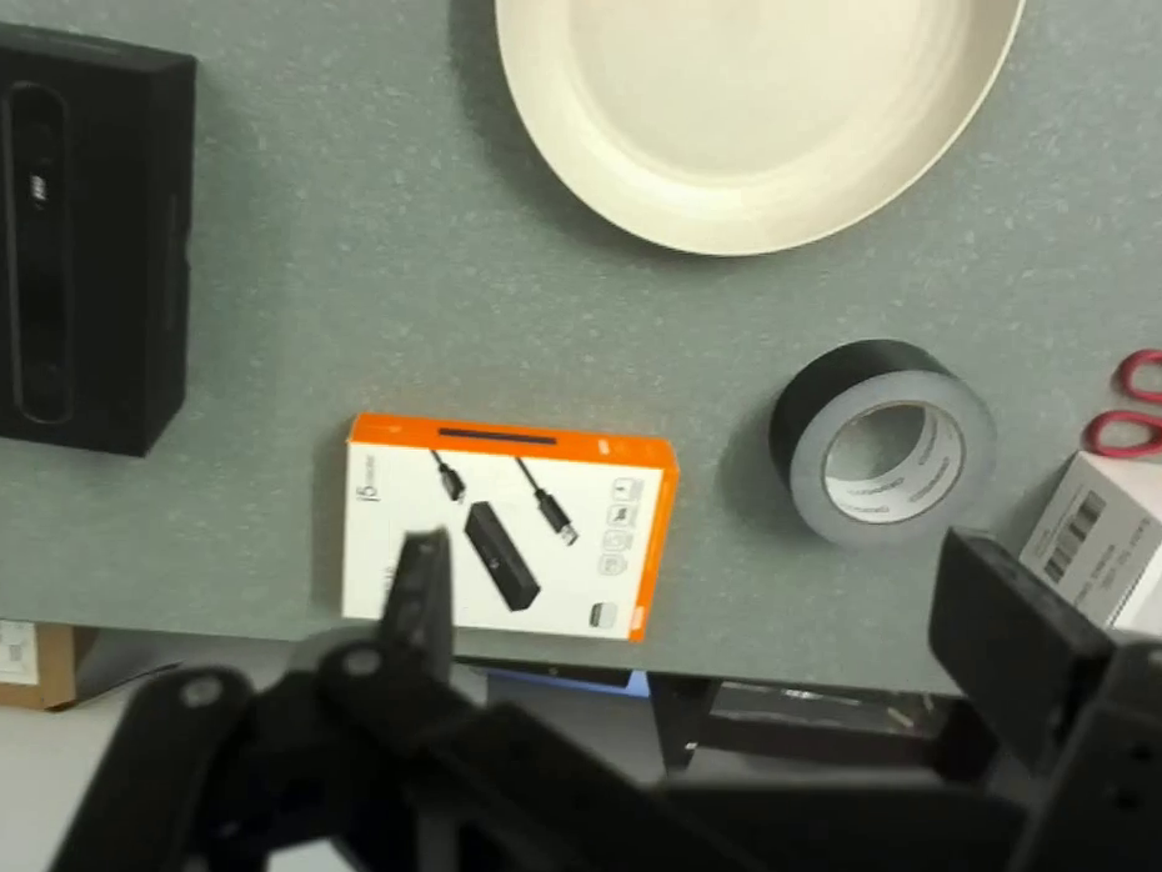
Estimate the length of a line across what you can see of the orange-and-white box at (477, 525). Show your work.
Physical size ≈ 19.4 cm
Edge pixels: (346, 514), (664, 541)
Size in the image = √((664 − 346)² + (541 − 514)²) = 319 px
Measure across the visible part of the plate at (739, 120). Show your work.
Physical size ≈ 22.0 cm
Edge pixels: (527, 128), (962, 128)
Size in the image = 962 − 527 = 435 px
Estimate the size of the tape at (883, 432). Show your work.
Physical size ≈ 12.9 cm
Edge pixels: (799, 372), (954, 518)
Size in the image = √((954 − 799)² + (518 − 372)²) = 213 px
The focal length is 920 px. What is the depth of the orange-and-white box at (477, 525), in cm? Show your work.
Distance from the camera = focal length × physical size ÷ size in the image = 920 × 19.4 ÷ 319 = 55.9 cm
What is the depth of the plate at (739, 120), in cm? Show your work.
Distance from the camera = focal length × physical size ÷ size in the image = 920 × 22.0 ÷ 435 = 46.5 cm
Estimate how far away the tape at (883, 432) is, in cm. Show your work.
Distance from the camera = focal length × physical size ÷ size in the image = 920 × 12.9 ÷ 213 = 55.7 cm
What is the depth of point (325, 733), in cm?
11.2
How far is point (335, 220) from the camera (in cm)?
51.8
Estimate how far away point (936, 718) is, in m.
0.724
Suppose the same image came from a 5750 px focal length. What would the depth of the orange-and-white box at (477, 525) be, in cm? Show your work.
Distance from the camera = focal length × physical size ÷ size in the image = 5750 × 19.4 ÷ 319 = 349.7 cm
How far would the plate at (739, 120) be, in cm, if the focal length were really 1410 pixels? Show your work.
Distance from the camera = focal length × physical size ÷ size in the image = 1410 × 22.0 ÷ 435 = 71.3 cm
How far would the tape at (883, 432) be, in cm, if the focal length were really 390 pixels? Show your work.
Distance from the camera = focal length × physical size ÷ size in the image = 390 × 12.9 ÷ 213 = 23.6 cm
